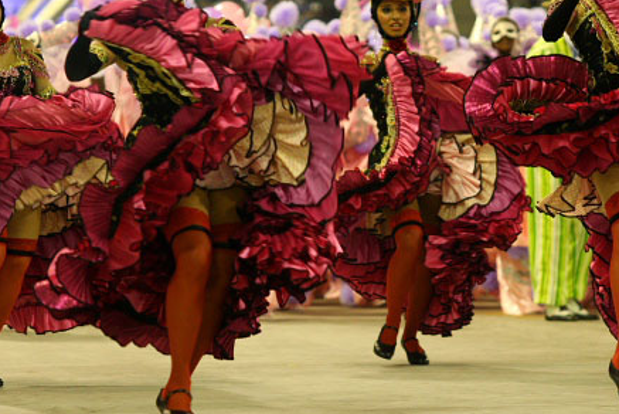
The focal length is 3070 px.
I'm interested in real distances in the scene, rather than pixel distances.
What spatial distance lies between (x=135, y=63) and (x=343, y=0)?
13588 mm

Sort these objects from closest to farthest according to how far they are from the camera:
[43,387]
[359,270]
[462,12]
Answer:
[43,387], [359,270], [462,12]

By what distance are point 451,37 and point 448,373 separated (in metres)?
9.52

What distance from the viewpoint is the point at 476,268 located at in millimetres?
14290

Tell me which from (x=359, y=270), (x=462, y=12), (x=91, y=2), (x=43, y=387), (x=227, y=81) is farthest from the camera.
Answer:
(x=462, y=12)

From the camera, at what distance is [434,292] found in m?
14.1

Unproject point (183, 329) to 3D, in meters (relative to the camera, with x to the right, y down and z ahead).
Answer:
(-0.37, 0.36, 8.97)

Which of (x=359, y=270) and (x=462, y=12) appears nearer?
(x=359, y=270)

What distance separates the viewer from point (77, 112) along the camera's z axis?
1174cm

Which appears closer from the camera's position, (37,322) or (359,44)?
(359,44)

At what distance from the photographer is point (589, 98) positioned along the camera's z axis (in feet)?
34.7

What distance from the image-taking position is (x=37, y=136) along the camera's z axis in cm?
1173

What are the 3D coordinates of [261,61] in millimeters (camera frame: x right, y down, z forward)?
(-143, -430, 9086)

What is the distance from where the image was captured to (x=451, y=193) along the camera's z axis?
46.3 feet

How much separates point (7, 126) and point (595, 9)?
8.05 feet

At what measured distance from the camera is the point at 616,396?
10666 millimetres

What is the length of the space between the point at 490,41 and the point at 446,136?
7.56 m

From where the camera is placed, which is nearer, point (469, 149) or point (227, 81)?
point (227, 81)

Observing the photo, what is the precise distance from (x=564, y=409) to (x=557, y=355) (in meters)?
4.24

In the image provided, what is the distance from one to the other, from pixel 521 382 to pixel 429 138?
7.93 ft

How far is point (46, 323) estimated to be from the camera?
12571mm

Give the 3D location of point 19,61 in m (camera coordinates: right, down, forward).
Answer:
(-1.16, -0.58, 12.28)

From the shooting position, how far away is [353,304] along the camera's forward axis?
2311cm
